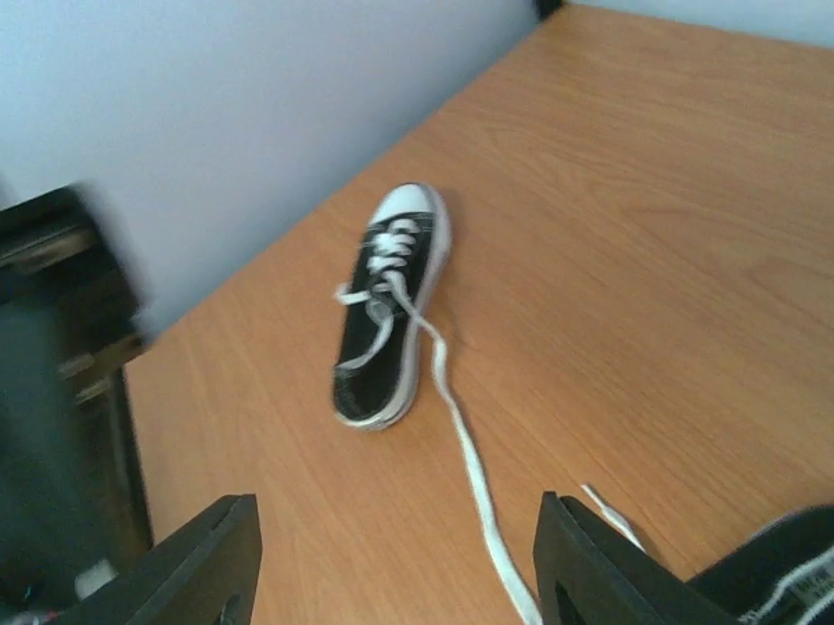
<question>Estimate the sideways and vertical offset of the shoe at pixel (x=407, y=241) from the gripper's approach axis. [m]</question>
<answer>Right by 0.006 metres, then down by 0.064 metres.</answer>
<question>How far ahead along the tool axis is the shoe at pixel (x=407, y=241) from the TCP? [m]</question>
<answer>Approx. 0.392 metres.</answer>
